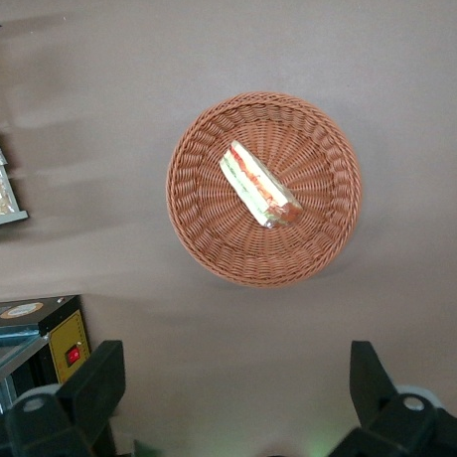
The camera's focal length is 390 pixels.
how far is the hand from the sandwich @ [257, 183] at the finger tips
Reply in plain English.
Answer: About 395 mm from the sandwich @ [257, 183].
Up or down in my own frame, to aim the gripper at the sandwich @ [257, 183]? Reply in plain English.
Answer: Move the gripper up.
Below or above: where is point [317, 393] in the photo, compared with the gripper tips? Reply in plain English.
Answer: Point [317, 393] appears below the gripper tips in the photo.
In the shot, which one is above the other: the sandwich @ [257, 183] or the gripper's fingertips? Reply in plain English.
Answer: In the shot, the sandwich @ [257, 183] is above the gripper's fingertips.
